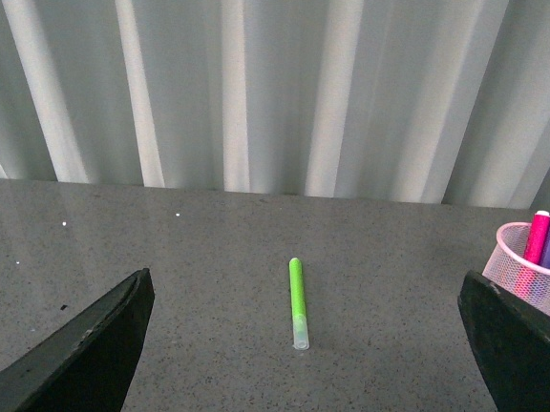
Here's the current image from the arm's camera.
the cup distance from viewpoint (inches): 15
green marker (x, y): column 297, row 289
